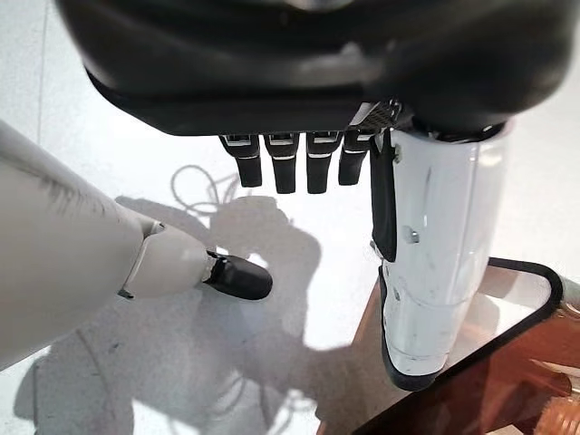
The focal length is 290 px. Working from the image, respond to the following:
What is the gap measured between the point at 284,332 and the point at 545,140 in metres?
0.767

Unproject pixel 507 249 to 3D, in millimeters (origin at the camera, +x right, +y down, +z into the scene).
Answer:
(453, 78, 638)

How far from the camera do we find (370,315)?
537 mm

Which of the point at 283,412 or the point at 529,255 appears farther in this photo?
the point at 529,255

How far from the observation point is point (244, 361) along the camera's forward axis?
1.551ft

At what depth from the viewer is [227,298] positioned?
489 mm

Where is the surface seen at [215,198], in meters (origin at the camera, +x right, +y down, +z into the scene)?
(-0.147, -0.027, 0.522)

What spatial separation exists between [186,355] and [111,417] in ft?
0.401

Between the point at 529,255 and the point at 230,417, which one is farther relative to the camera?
the point at 529,255

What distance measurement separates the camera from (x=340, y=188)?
581 millimetres

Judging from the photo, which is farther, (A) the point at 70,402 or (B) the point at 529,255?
(B) the point at 529,255

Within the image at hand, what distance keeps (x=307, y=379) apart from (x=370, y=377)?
112 mm

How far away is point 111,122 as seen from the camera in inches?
20.04

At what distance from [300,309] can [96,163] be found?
42.0 cm

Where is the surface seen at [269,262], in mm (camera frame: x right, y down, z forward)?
(-50, 86, 518)

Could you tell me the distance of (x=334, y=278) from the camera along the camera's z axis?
0.538m

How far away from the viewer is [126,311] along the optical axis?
1.486ft

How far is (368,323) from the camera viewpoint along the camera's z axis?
1.752ft

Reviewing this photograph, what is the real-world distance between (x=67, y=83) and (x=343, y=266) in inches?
22.78

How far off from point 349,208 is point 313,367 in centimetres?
28.9

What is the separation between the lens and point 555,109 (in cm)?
74.9
